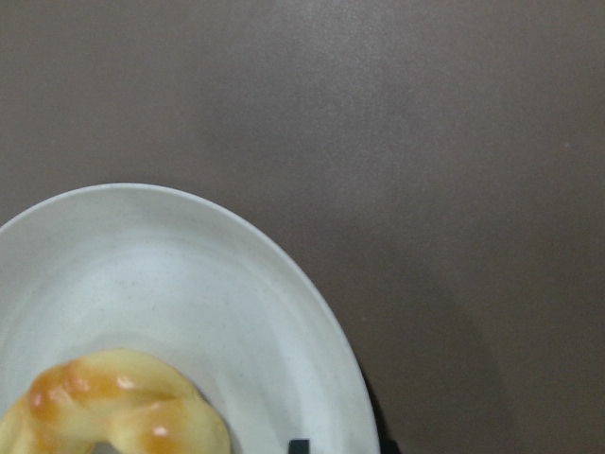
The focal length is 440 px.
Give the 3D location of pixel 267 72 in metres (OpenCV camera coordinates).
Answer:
(-0.015, -0.065, 0.185)

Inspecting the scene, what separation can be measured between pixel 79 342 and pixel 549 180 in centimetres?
20.3

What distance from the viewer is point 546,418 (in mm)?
146

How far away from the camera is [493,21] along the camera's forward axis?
164 millimetres

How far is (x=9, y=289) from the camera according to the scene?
20.0 centimetres

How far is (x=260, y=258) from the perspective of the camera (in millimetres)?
167

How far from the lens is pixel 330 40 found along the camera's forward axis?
0.588 feet

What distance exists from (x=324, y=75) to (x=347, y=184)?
1.84 inches

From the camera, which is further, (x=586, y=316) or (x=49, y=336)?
(x=49, y=336)

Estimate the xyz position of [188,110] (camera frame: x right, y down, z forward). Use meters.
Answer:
(-0.051, -0.051, 0.192)

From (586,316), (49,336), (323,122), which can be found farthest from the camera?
(49,336)

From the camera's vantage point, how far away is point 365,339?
0.164m

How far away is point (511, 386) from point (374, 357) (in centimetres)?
4.7

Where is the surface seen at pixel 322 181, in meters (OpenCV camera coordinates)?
(0.008, -0.018, 0.174)

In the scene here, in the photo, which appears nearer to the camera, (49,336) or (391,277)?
(391,277)

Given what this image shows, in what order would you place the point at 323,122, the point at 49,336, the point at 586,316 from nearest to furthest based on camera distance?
the point at 586,316 < the point at 323,122 < the point at 49,336

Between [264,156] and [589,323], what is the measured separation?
0.436 ft

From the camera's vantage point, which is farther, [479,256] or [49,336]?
[49,336]

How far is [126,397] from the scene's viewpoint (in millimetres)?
161

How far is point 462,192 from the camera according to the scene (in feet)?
0.526

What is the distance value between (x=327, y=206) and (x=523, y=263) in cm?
7.3

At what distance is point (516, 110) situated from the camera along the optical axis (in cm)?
15.8

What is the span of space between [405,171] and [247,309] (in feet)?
0.268
